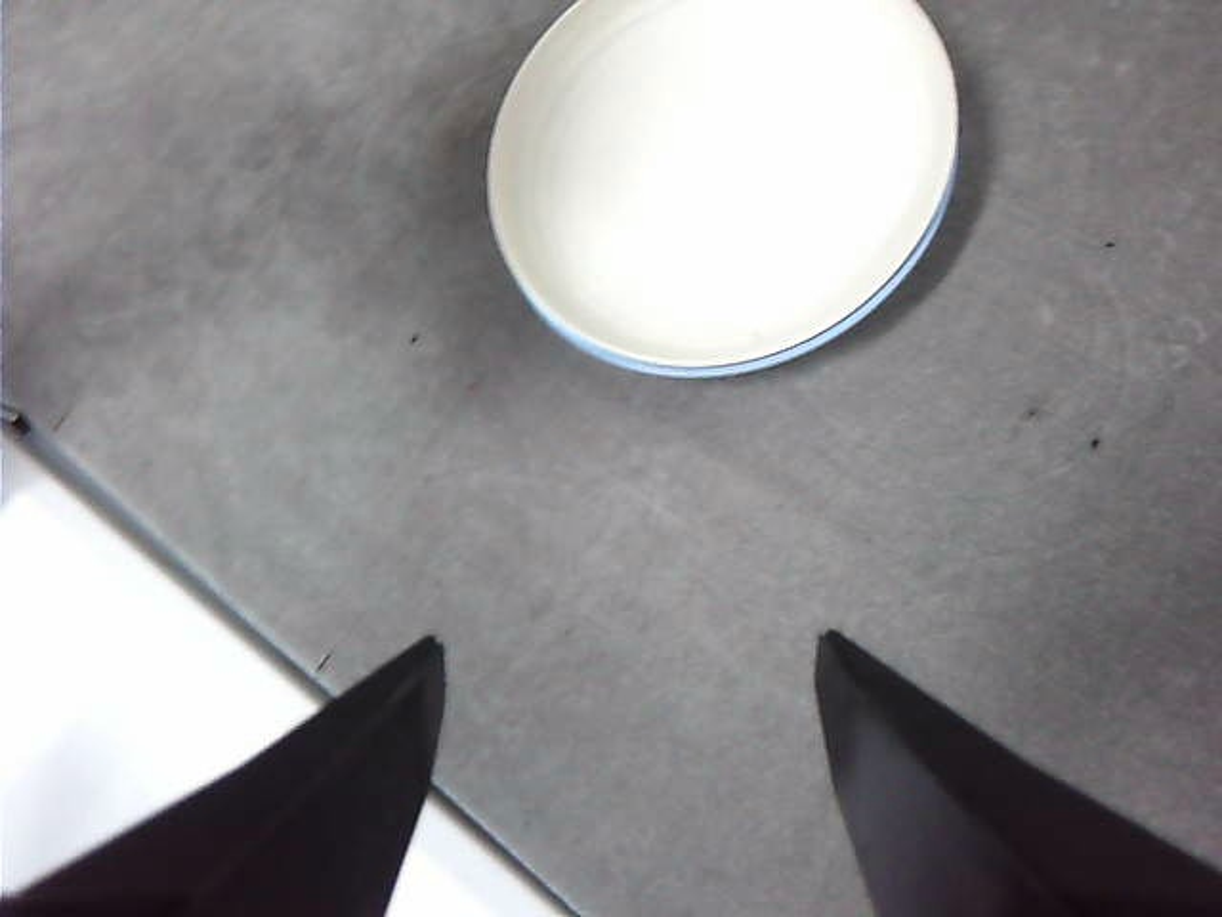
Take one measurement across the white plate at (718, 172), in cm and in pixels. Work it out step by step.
Actual size: about 19.8 cm
Opposite edges: (489, 188), (949, 188)
Size in pixels = 949 - 489 = 460 px
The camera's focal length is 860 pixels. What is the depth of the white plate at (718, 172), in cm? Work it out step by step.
Distance = focal length * actual size / size in pixels = 860 * 19.8 / 460 = 37.0 cm
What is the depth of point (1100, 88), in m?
0.363
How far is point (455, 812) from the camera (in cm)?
34.7
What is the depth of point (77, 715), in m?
0.405
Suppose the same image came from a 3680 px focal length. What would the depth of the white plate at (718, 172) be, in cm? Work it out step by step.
Distance = focal length * actual size / size in pixels = 3680 * 19.8 / 460 = 158.4 cm
